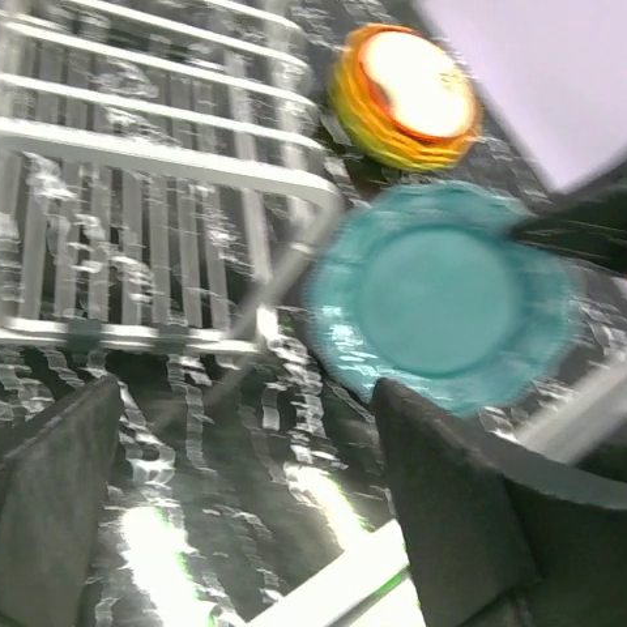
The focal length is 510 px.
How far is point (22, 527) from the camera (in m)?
0.08
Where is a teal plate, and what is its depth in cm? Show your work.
Location: (421, 297)
Edges: (363, 209), (512, 399)
Size in the image = sqrt((512 - 363)^2 + (399 - 209)^2) = 241 px
Physical size ≈ 18.7 cm
Distance from the camera = focal length * physical size / size in the image = 510 * 18.7 / 241 = 39.6 cm
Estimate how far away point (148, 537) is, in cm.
35.6
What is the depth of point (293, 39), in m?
0.66
